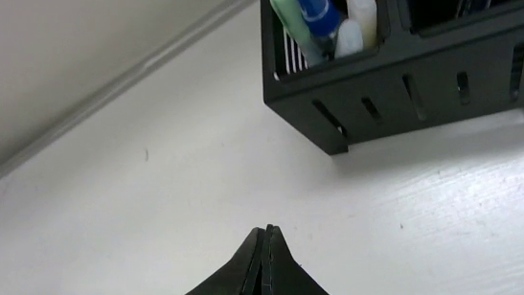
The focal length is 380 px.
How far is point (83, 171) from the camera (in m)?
0.55
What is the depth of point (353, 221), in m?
0.34
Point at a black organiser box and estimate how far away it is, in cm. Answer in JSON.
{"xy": [442, 68], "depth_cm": 22.8}
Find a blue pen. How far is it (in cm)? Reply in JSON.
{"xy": [322, 16], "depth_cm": 25.1}
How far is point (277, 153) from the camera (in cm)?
40.0
